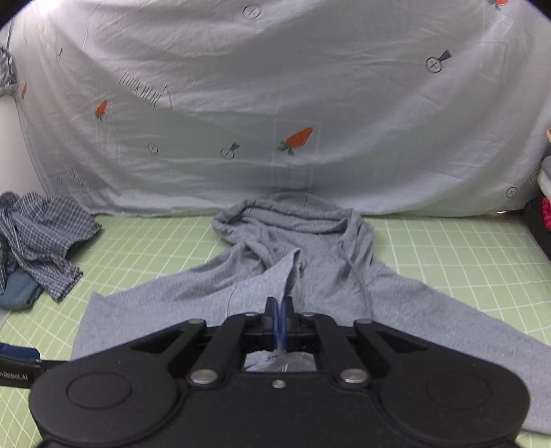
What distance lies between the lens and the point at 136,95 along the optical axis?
405 mm

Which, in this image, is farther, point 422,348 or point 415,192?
point 415,192

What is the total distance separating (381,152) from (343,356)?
0.414 m

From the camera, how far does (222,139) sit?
0.454 metres

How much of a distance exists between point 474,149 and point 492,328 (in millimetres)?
300

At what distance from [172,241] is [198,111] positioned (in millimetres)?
259

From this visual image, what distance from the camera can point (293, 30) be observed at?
11.35 inches

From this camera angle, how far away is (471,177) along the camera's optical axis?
1.199 ft

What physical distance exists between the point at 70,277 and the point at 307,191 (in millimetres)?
544

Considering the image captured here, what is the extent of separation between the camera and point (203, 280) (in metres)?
0.356

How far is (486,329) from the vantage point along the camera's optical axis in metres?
0.240

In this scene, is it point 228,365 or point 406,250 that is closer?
point 228,365

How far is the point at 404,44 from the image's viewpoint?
0.268 meters

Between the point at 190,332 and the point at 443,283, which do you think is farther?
the point at 443,283

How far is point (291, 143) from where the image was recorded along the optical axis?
1.430ft

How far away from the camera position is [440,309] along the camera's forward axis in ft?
0.930

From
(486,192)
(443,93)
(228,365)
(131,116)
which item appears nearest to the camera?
(228,365)

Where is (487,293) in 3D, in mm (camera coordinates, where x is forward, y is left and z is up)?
(286, -309, -79)

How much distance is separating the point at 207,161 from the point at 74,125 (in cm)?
45.1

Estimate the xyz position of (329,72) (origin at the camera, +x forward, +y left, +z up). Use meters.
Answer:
(0.331, -0.075, 0.258)

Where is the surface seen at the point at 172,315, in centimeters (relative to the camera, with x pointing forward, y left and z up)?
(33.1, 15.4, -10.6)

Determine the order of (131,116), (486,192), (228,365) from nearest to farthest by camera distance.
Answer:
(228,365)
(486,192)
(131,116)

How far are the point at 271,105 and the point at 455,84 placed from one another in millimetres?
311
